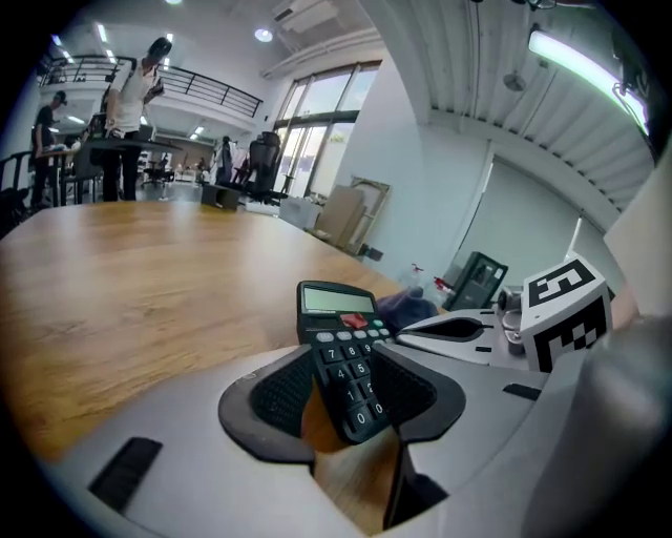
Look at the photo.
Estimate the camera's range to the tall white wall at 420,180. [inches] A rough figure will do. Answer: Approximately 80 in
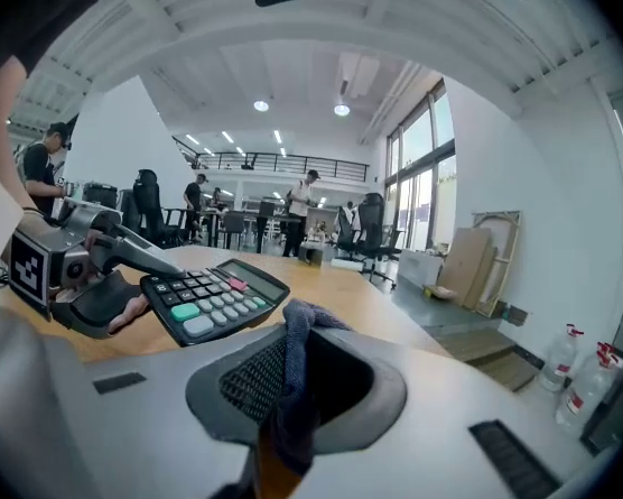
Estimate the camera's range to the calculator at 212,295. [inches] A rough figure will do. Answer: Approximately 6 in
